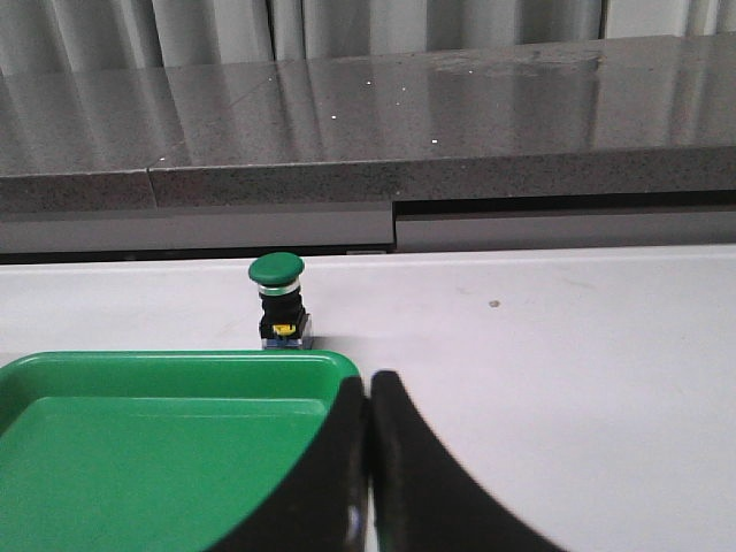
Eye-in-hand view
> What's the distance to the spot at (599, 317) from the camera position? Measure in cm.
about 43.8 cm
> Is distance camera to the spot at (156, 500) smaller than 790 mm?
yes
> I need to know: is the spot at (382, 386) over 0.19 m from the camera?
no
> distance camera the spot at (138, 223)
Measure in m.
about 0.563 m
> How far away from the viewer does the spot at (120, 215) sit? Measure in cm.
about 55.8 cm
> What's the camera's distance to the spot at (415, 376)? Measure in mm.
about 393 mm
